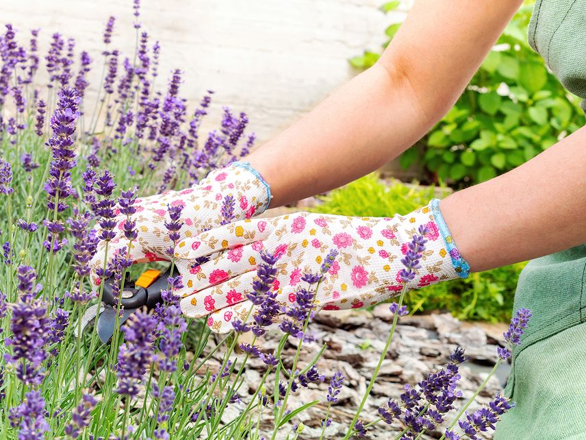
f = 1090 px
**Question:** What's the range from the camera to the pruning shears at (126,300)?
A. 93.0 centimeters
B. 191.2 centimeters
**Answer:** A

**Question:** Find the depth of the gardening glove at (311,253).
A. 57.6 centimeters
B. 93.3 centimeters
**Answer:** B

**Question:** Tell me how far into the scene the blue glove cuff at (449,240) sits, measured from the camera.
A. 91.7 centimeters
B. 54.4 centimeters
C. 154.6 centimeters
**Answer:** A

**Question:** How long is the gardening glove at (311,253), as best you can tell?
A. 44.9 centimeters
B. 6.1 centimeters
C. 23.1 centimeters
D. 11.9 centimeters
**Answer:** C

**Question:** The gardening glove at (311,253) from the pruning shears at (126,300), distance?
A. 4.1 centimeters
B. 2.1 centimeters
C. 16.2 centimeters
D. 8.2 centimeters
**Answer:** C

